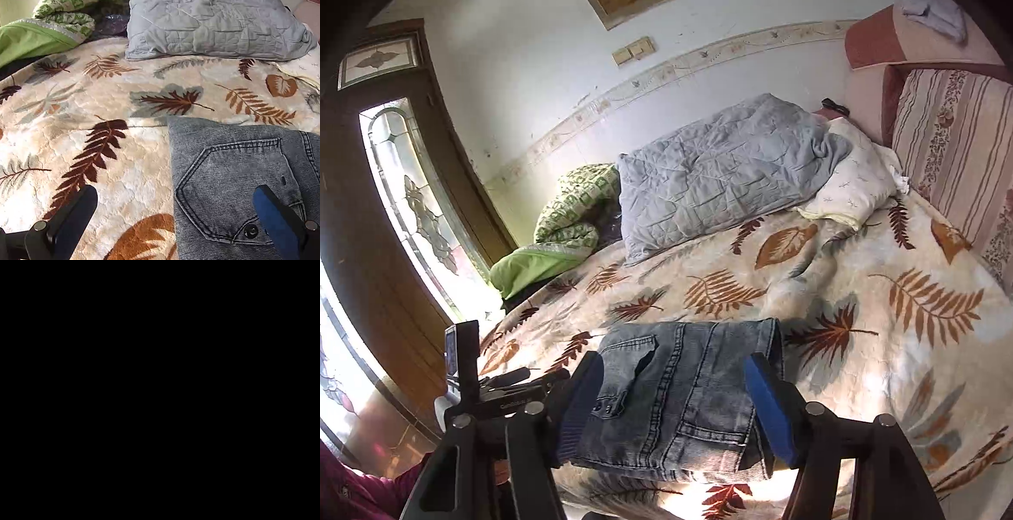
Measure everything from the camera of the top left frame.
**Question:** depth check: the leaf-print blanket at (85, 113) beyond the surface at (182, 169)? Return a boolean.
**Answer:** true

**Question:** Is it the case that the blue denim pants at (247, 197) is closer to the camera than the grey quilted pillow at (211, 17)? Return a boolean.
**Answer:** true

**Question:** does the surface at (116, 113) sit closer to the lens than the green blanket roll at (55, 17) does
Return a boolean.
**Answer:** true

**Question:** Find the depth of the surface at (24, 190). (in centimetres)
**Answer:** 18.6cm

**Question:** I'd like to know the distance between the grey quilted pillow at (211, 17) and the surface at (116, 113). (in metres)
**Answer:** 0.391m

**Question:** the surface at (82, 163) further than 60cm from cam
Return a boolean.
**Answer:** false

